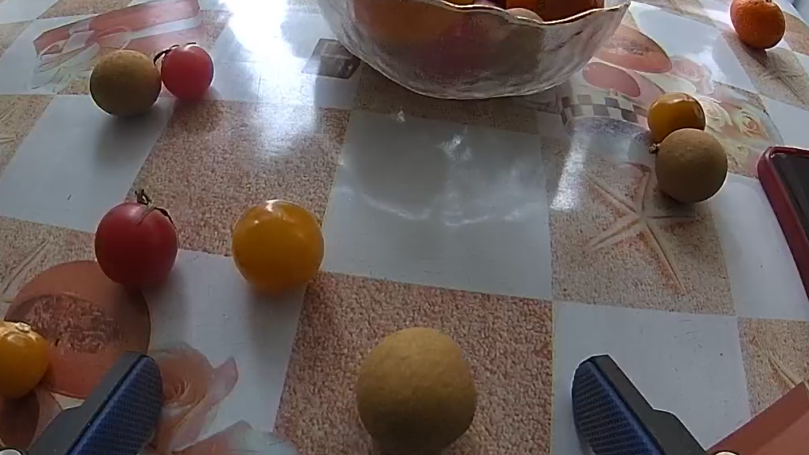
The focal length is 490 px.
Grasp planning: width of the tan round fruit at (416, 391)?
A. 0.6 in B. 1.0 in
B.
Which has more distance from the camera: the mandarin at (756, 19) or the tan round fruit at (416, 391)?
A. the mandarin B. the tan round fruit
A.
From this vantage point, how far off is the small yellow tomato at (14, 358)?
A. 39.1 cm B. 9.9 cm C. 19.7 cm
B.
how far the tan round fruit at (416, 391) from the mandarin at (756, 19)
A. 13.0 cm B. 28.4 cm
B.
